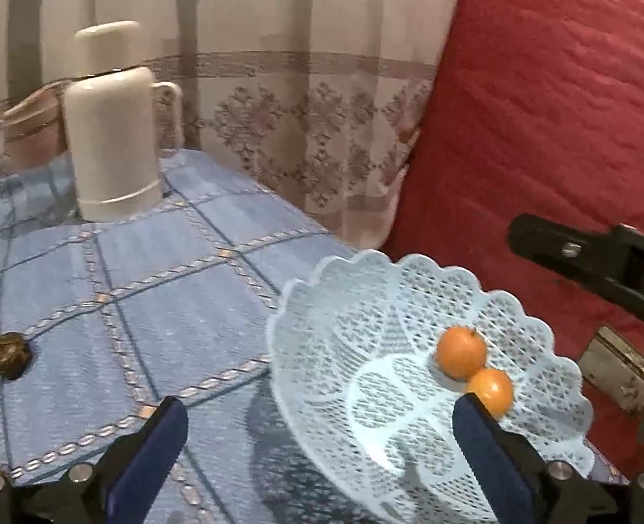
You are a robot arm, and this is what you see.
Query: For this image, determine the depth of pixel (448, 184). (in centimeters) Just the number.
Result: 99.2
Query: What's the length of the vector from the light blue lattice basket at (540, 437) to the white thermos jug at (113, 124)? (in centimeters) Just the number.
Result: 49.0
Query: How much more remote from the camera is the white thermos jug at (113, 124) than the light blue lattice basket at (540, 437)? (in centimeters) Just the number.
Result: 14.8
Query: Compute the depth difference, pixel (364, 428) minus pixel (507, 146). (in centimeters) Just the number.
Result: -63.4
